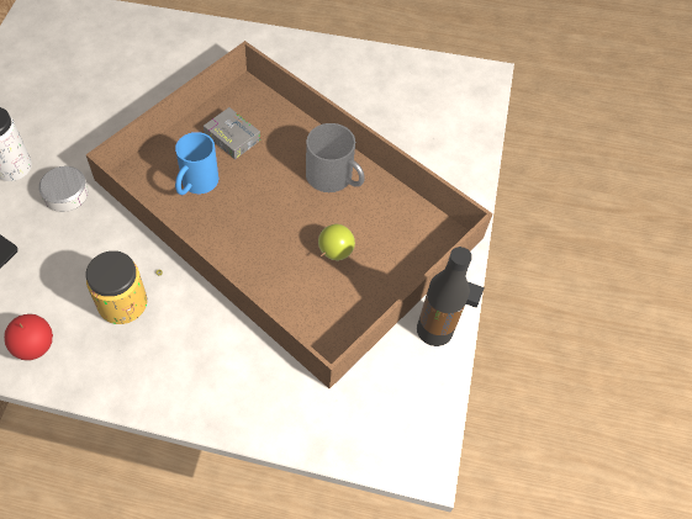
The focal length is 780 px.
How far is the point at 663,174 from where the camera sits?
256.7cm

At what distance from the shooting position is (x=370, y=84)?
1.59m

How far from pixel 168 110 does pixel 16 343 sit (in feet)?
1.76

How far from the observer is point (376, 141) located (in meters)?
1.44

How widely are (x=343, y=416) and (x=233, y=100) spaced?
68.7cm

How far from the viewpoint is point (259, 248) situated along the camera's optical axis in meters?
1.37

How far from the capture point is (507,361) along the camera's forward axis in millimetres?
2189

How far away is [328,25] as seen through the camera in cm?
285.3

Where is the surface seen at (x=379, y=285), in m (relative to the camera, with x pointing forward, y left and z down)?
(1.345, -0.056, 0.044)

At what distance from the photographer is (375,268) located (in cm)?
136.3

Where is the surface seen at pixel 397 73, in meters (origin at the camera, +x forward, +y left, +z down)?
(1.614, -0.104, -0.379)

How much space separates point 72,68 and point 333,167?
625mm

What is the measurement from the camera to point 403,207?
1.43 metres

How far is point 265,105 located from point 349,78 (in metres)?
0.18

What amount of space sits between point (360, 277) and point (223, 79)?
20.26 inches

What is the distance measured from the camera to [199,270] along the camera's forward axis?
1.33m

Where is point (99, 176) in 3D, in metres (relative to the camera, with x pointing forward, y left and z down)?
(1.395, 0.450, -0.152)

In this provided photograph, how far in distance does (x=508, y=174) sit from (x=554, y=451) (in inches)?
35.26
